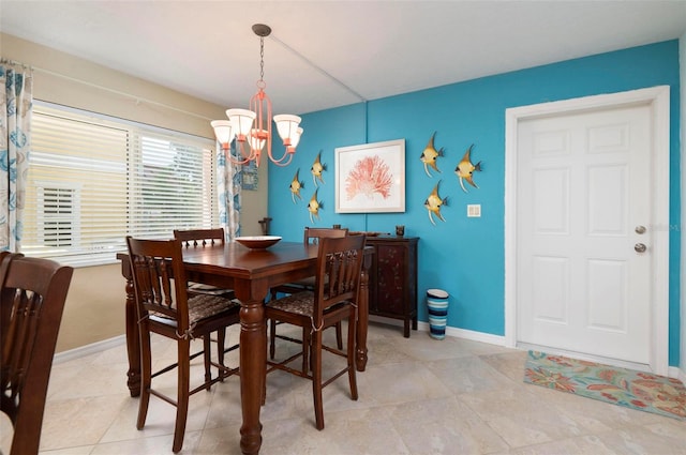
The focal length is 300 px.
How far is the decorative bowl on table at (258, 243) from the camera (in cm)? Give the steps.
Opposite edges: (235, 240), (281, 238)
True size ≈ 31.6 cm
Size in pixels = √((281 - 235)² + (240 - 238)²) = 46 px
Depth = focal length × true size / size in pixels = 300 × 31.6 / 46 = 206.1 cm
